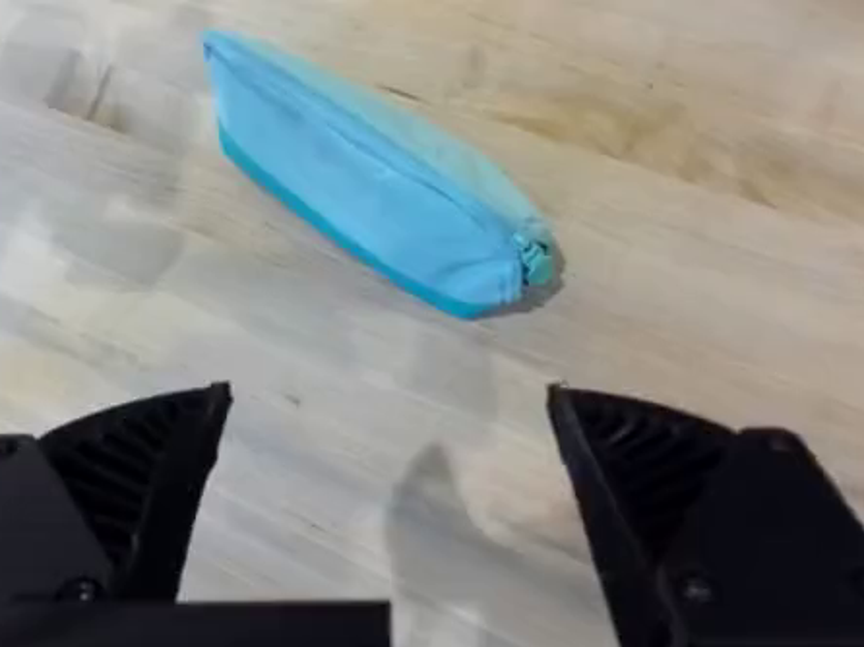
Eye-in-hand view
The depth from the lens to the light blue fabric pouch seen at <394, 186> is 0.369 meters.
